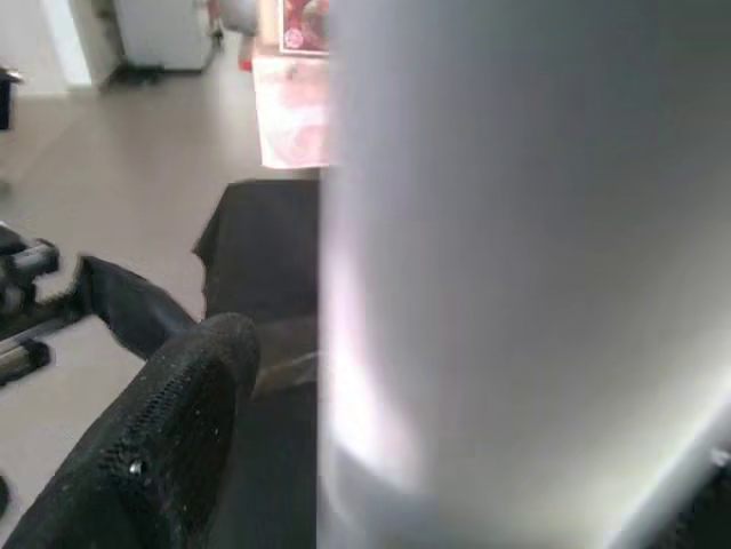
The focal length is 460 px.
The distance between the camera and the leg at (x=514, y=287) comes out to 5.3 centimetres.
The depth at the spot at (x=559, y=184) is 4.7 centimetres.
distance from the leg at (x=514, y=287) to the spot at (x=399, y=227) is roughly 1.7 centimetres
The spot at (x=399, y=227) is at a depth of 6.1 centimetres.
